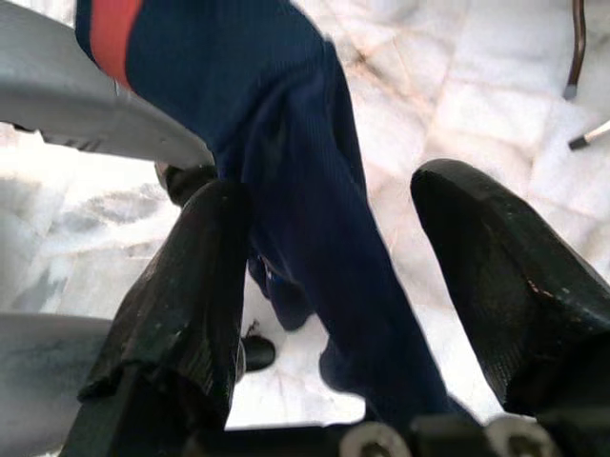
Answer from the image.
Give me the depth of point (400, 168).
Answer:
Approximately 88.6 cm.
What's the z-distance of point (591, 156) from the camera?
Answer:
Point (591, 156) sits about 86.6 cm away.
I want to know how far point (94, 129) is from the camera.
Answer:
That's 30.9 cm.
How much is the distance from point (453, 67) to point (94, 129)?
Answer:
Around 89.0 cm, point to point.
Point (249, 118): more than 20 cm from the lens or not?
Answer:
no
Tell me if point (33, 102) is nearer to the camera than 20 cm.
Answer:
no
